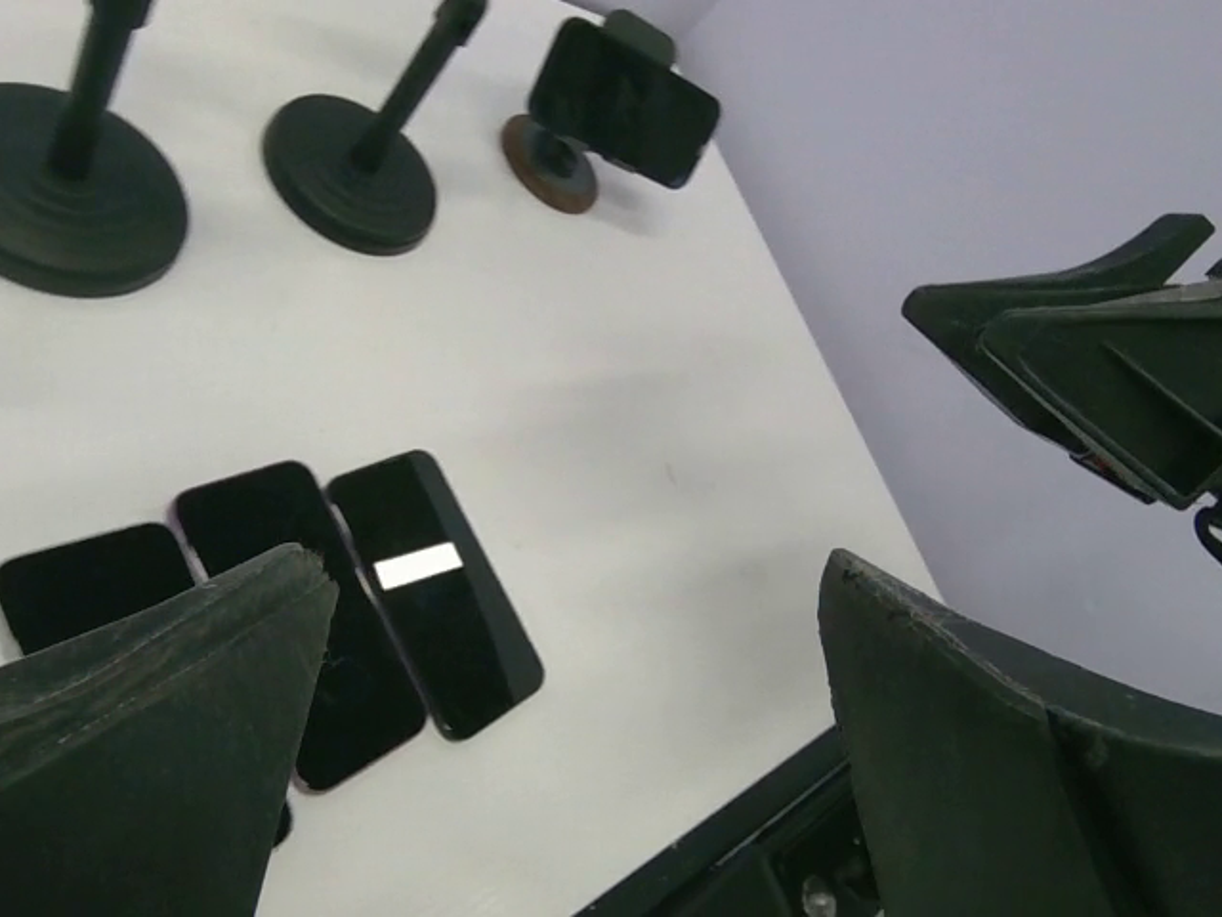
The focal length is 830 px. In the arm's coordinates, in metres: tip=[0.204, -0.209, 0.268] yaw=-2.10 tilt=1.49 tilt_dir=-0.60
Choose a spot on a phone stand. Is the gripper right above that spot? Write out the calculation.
Phone stand: pixel (46, 186)
Going straight down, the gripper lands at: (176, 794)
Offset right in the picture ≈ -0.130 m
Offset up in the picture ≈ 0.242 m
Picture right, in the arm's axes = (cos(yaw), sin(yaw)) = (cos(-2.10), sin(-2.10)) = (-0.505, -0.863)
Picture up, in the arm's axes = (-sin(yaw), cos(yaw)) = (0.863, -0.505)
Move = offset right × picture right + offset up × picture up = -0.130 × (-0.505, -0.863) + 0.242 × (0.863, -0.505) = (0.274, -0.010) m
Goal = tip + move = (0.204, -0.209) + (0.274, -0.010) = (0.478, -0.219) m
Distance to move = √(0.274² + (-0.010)²) = 0.274 m
Lined up (within 0.02 m)? 0.274 ≥ 0.02, so no
